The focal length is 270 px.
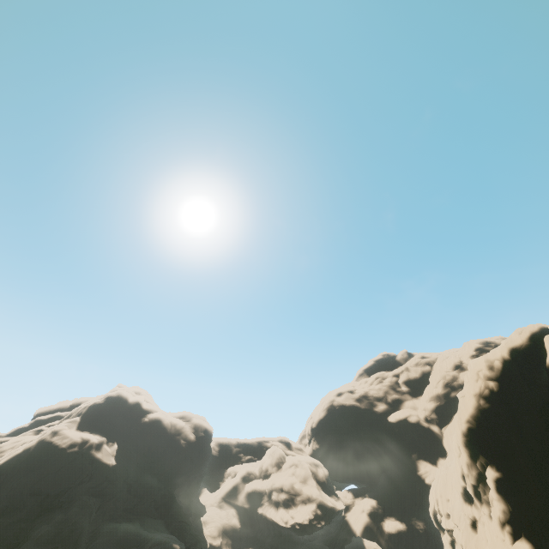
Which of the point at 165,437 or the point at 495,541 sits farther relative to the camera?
the point at 165,437

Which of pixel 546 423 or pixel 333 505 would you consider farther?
pixel 333 505

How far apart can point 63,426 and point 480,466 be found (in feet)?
224

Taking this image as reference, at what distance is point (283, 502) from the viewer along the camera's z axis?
73.7 m

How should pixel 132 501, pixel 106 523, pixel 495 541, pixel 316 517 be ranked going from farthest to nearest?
pixel 316 517 > pixel 132 501 > pixel 106 523 > pixel 495 541

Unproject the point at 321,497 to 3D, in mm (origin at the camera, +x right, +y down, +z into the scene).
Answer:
(11922, 56766, 70000)

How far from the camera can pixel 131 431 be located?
63156 millimetres

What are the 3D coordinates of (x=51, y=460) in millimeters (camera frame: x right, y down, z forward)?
(-38693, 32158, 47531)

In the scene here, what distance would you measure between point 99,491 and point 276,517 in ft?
144

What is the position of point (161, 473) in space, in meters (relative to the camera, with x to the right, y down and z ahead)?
(-24.85, 43.75, 60.47)

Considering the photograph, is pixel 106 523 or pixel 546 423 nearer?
pixel 546 423

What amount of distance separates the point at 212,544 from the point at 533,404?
76.3 metres

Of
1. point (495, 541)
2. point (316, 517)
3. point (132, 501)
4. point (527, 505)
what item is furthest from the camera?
point (316, 517)

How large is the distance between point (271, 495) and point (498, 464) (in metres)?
71.5

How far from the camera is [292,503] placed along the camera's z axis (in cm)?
7200

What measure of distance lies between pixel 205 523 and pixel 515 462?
76.5 m

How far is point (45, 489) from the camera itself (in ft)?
144

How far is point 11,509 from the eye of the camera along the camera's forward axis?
42.3 meters

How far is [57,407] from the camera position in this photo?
73.2 metres

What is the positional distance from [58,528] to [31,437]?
23.3 m

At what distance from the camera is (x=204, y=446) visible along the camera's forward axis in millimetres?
70125

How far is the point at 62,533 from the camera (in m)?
40.4

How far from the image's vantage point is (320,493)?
235 feet
